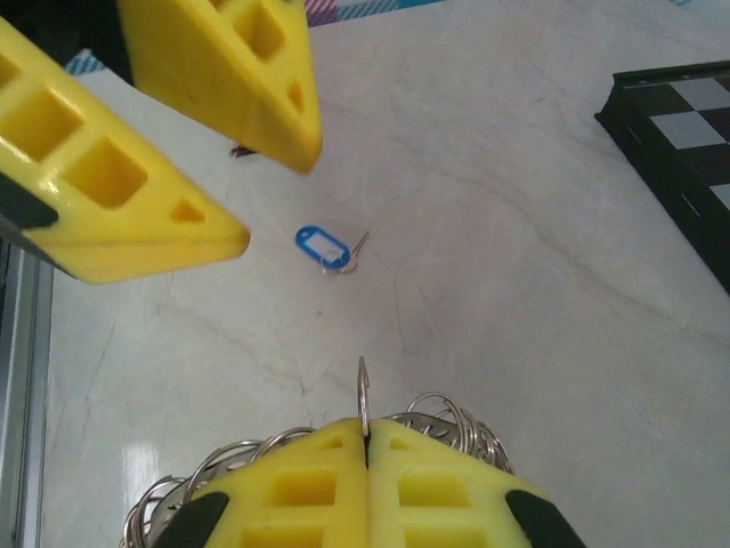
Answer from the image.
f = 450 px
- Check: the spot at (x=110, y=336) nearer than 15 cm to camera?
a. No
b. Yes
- a
